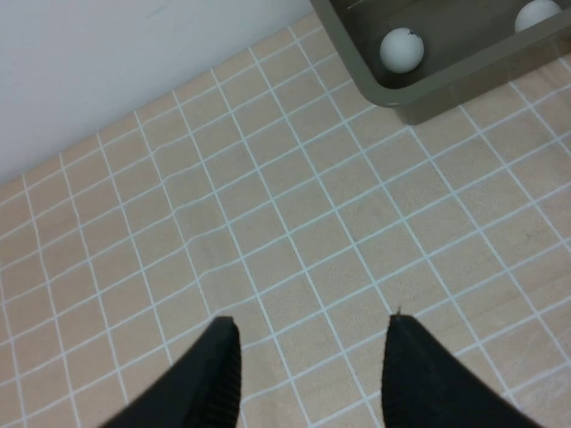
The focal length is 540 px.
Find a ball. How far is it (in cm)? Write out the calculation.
Location: (401, 49)
Edge pixels: (402, 28), (402, 72)
Apparent size = 72 - 28 = 44 px
True size: about 3.9 cm
Depth = focal length * true size / apparent size = 540 * 3.9 / 44 = 47.9 cm
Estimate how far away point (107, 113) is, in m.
0.596
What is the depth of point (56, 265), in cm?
54.2
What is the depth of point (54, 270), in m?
0.539
